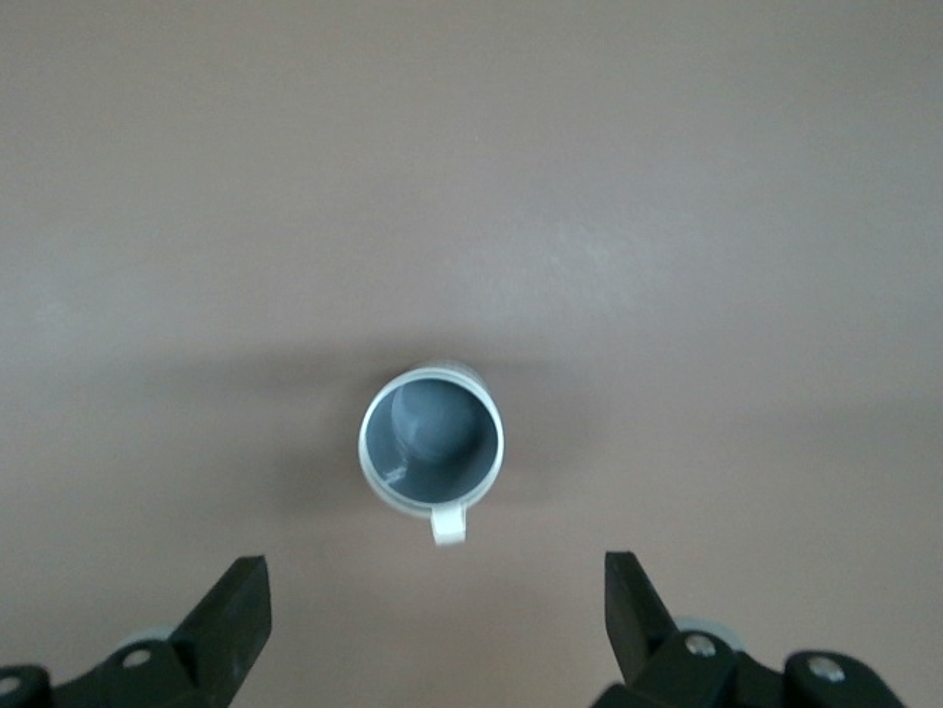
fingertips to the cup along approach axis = 25cm
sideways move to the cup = left: 2cm
